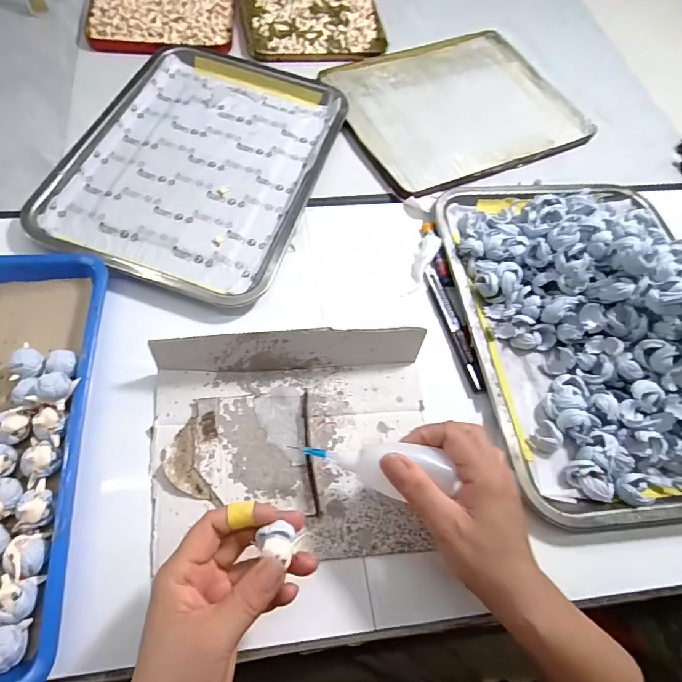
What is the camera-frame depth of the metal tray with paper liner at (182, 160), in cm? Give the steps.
Edge pixels: (57, 164), (288, 246)
Physical size across the line of sight ≈ 28.1 cm
Size in the image = √((288 - 57)² + (246 - 164)²) = 245 px
Focal length ≈ 420 px
Depth = focal length × physical size / size in the image = 420 × 28.1 / 245 = 48.2 cm
